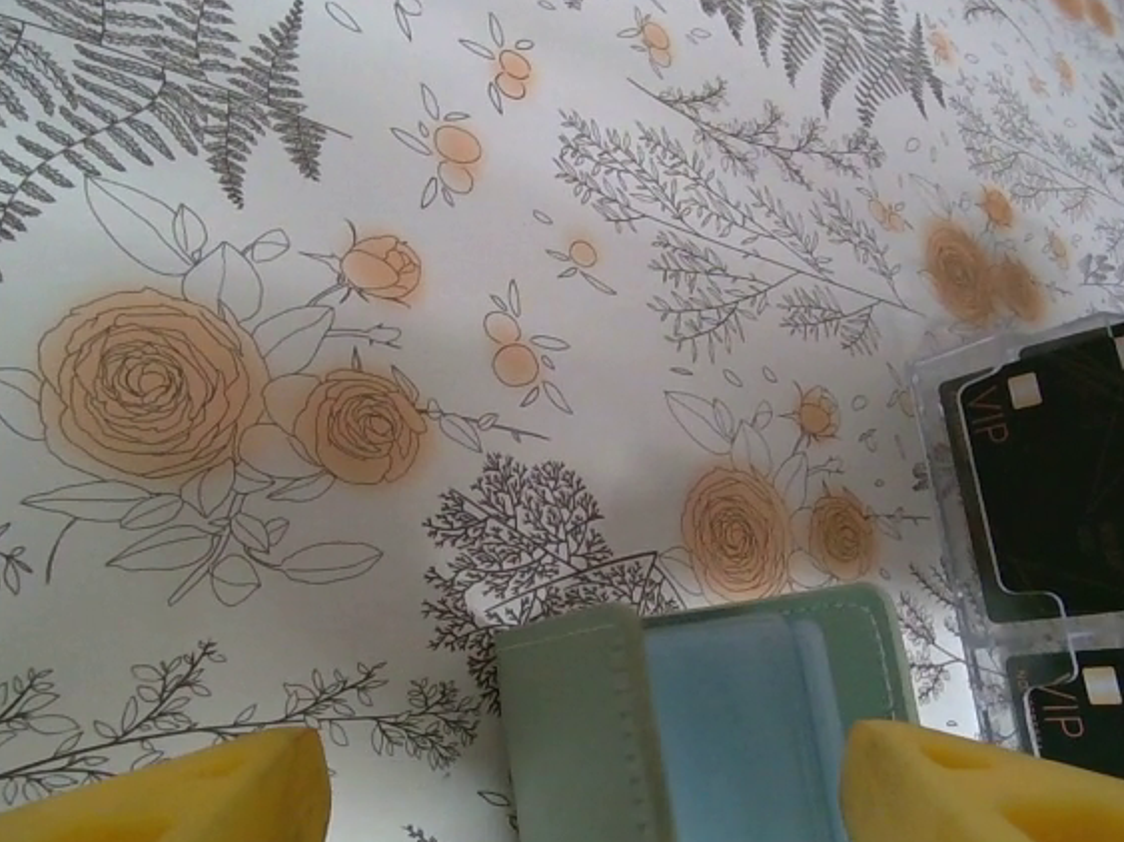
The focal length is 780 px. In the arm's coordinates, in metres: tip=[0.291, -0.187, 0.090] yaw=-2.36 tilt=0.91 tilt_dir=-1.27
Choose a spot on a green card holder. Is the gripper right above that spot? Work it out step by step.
Green card holder: pixel (601, 723)
Going straight down, the gripper lands at: (389, 750)
Offset right in the picture ≈ 0.023 m
Offset up in the picture ≈ 0.005 m
Picture right, in the arm's axes = (cos(yaw), sin(yaw)) = (cos(-2.36), sin(-2.36)) = (-0.710, -0.704)
Picture up, in the arm's axes = (-sin(yaw), cos(yaw)) = (0.704, -0.710)
Move = offset right × picture right + offset up × picture up = 0.023 × (-0.710, -0.704) + 0.005 × (0.704, -0.710) = (-0.013, -0.020) m
New position = tip + move = (0.291, -0.187) + (-0.013, -0.020) = (0.278, -0.207) m
Distance to move = √((-0.013)² + (-0.020)²) = 0.024 m
Lined up (within 0.02 m)? 0.024 ≥ 0.02, so no
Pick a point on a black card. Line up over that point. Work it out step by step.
Black card: pixel (1065, 497)
Going straight down, the gripper lands at: (389, 750)
Offset right in the picture ≈ 0.203 m
Offset up in the picture ≈ 0.072 m
Picture right, in the arm's axes = (cos(yaw), sin(yaw)) = (cos(-2.36), sin(-2.36)) = (-0.710, -0.704)
Picture up, in the arm's axes = (-sin(yaw), cos(yaw)) = (0.704, -0.710)
Move = offset right × picture right + offset up × picture up = 0.203 × (-0.710, -0.704) + 0.072 × (0.704, -0.710) = (-0.093, -0.194) m
New position = tip + move = (0.291, -0.187) + (-0.093, -0.194) = (0.198, -0.381) m
Distance to move = √((-0.093)² + (-0.194)²) = 0.215 m
Lined up to begin with (within 0.02 m)? 0.215 ≥ 0.02, so no
